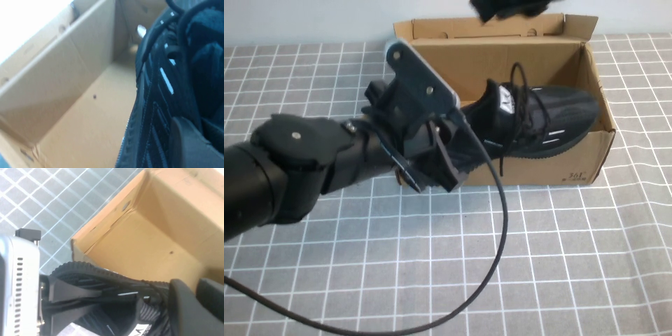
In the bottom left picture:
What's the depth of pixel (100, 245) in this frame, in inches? The depth is 18.8 inches.
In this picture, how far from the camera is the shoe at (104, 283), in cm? Maybe 22.0 centimeters.
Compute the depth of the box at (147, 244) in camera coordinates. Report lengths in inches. 19.4 inches.
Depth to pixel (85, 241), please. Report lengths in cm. 40.4 centimeters.
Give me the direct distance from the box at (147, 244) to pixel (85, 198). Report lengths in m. My estimate is 0.194 meters.
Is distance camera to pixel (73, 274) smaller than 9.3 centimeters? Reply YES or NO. NO.
